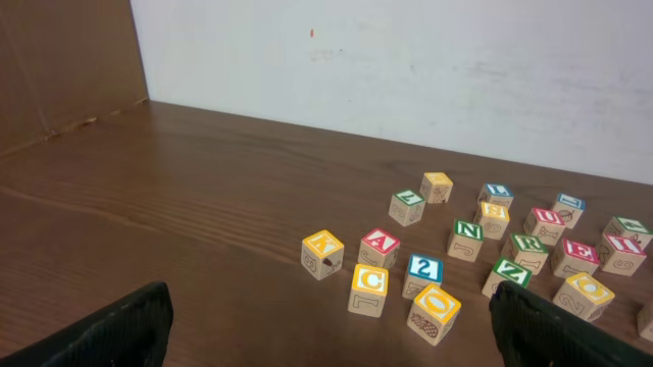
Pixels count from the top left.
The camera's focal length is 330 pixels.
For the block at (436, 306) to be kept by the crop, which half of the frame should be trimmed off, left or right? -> left
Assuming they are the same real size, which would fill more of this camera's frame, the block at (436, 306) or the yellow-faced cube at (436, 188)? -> the block
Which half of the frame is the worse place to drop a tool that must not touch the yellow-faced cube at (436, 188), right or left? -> right
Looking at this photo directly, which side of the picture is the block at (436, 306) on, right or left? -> right
